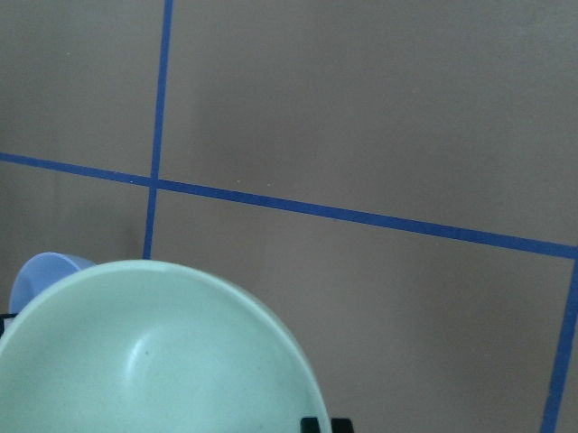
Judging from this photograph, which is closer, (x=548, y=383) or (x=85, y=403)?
(x=85, y=403)

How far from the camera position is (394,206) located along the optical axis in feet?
1.177

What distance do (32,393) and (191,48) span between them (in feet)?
1.128

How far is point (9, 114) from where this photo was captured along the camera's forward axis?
505 mm

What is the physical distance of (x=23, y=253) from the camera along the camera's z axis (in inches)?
20.01

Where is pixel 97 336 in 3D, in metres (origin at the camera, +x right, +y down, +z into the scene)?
(-0.085, 0.054, 0.185)

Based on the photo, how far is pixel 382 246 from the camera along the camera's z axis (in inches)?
14.30

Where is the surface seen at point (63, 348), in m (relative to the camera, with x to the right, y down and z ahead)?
(-0.098, 0.058, 0.180)

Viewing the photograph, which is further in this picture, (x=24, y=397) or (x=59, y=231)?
(x=59, y=231)

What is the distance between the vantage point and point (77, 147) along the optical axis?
0.473 metres

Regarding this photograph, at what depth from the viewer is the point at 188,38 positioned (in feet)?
1.373

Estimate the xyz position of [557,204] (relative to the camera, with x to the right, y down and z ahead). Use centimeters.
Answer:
(20.5, -0.8, 31.8)

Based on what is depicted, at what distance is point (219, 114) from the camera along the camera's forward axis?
41.1 cm

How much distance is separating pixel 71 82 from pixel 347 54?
0.315 meters

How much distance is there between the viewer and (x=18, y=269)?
51.2cm

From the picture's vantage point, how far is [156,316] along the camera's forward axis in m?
0.188

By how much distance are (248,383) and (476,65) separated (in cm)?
29.5

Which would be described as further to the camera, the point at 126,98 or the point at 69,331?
the point at 126,98

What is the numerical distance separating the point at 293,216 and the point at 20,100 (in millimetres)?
370

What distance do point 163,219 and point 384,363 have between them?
26.0cm

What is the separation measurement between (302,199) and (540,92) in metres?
0.209

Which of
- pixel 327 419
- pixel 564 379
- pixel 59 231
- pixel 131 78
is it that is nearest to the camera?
pixel 327 419

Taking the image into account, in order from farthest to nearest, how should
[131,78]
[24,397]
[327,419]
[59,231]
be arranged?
[59,231]
[131,78]
[24,397]
[327,419]
